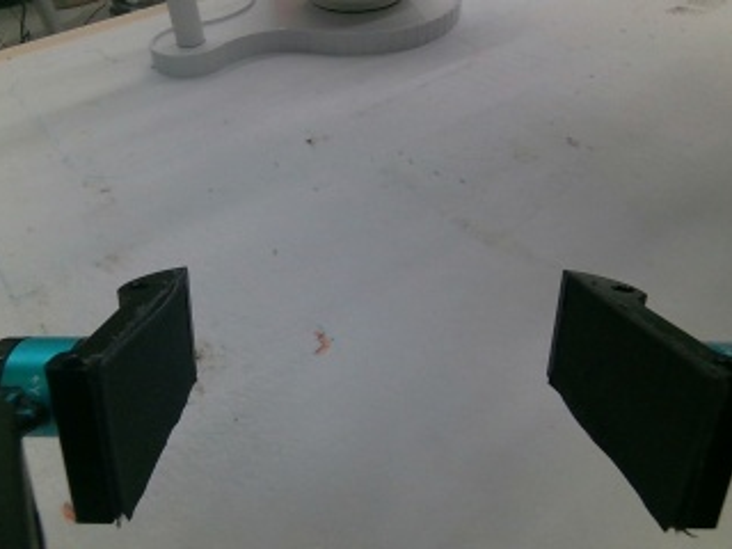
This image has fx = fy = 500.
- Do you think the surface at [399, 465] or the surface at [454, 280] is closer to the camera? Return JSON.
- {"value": "surface at [399, 465]"}
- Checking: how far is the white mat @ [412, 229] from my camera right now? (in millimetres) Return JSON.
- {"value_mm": 247}
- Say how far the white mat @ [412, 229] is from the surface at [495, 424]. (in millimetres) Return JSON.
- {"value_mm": 105}
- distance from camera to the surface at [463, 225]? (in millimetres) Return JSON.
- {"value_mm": 250}
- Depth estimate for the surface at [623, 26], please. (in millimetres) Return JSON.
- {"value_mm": 457}
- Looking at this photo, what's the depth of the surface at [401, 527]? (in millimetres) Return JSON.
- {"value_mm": 149}
